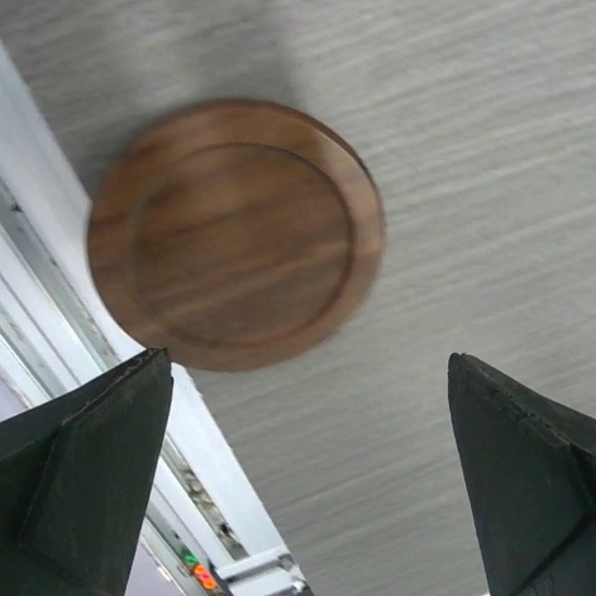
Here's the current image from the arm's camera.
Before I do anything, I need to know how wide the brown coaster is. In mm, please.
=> About 86mm.
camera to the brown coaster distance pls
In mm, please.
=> About 164mm.
